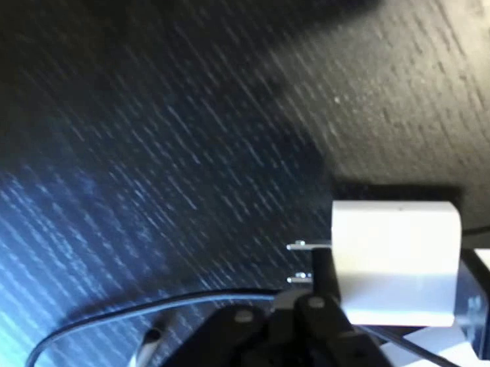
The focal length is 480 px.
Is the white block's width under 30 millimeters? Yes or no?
no
